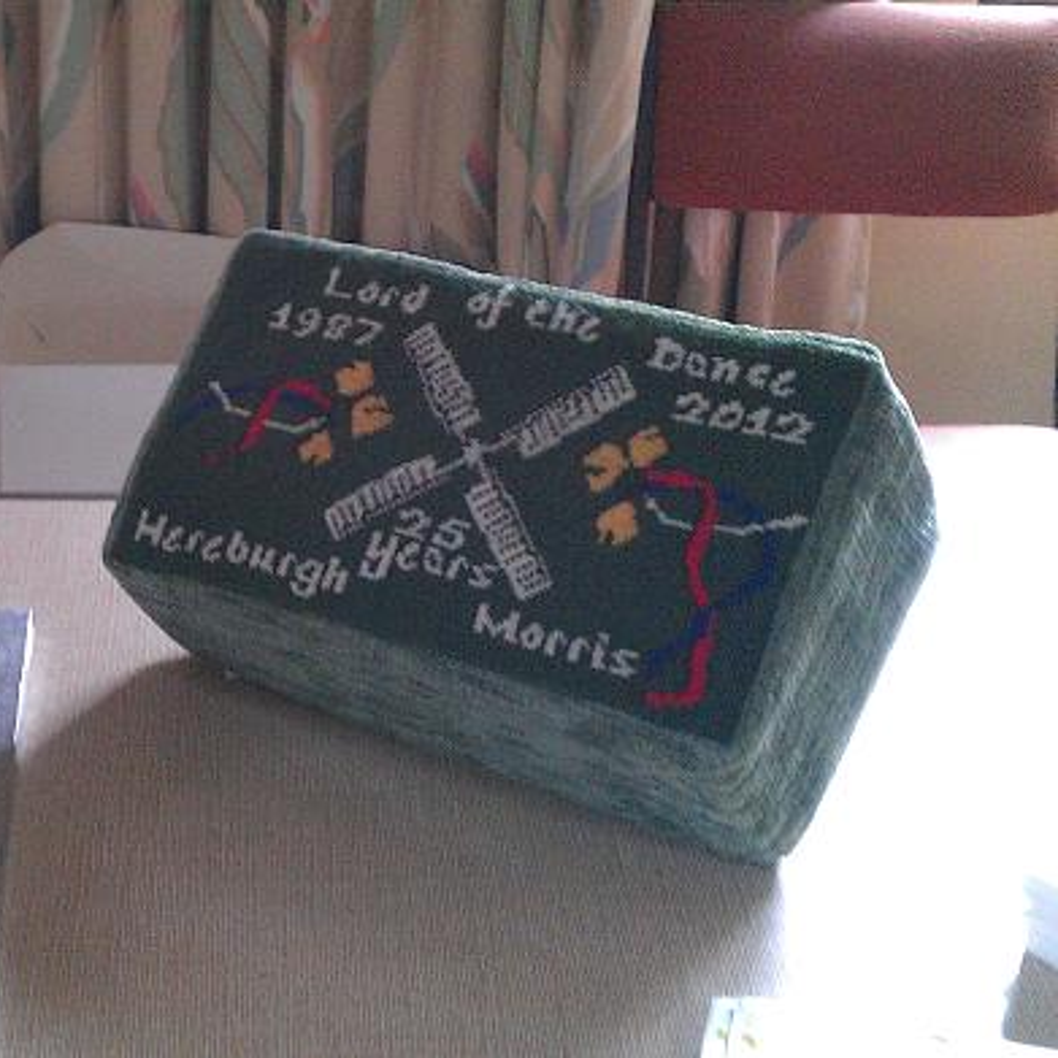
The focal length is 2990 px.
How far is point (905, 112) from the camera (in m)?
2.028
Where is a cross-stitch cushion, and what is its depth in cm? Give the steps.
Location: (537, 526)
Edges: (155, 428), (894, 623)
Span in pixels = √((894 - 155)² + (623 - 428)²) = 764 px
Real span ≈ 35.3 cm
Distance = focal length · real span / span in pixels = 2990 · 35.3 / 764 = 138.2 cm
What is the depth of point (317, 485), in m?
1.432
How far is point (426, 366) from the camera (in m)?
1.442
